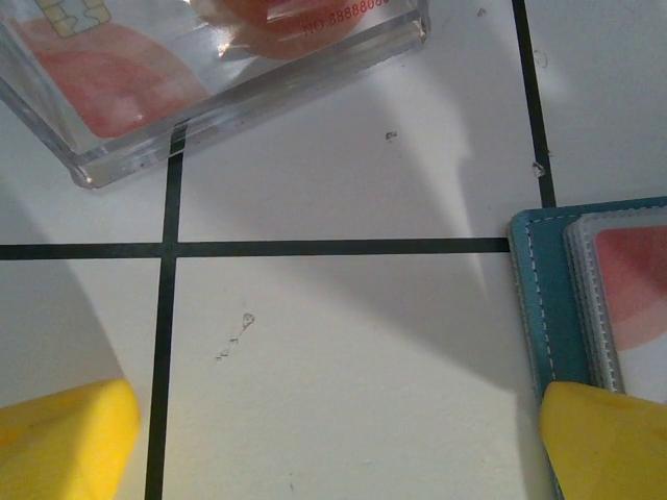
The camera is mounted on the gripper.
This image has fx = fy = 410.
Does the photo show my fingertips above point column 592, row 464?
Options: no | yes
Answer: yes
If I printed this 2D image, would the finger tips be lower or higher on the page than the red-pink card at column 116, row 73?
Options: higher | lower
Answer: lower
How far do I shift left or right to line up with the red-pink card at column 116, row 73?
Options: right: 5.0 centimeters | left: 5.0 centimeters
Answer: left: 5.0 centimeters
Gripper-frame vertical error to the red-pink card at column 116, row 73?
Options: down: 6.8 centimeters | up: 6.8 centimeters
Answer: up: 6.8 centimeters
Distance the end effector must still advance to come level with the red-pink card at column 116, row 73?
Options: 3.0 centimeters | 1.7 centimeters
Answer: 3.0 centimeters
